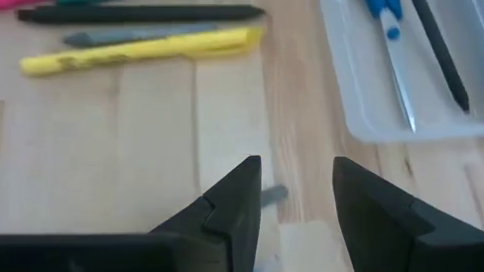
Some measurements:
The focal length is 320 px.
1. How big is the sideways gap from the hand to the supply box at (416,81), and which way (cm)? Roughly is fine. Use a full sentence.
The horizontal offset in the image from the tool tip to the supply box at (416,81) is 11 centimeters to the right.
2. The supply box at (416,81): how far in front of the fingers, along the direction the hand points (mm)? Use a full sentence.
The supply box at (416,81) lies ahead of the gripper tips, along the gripper axis, by 151 millimeters.
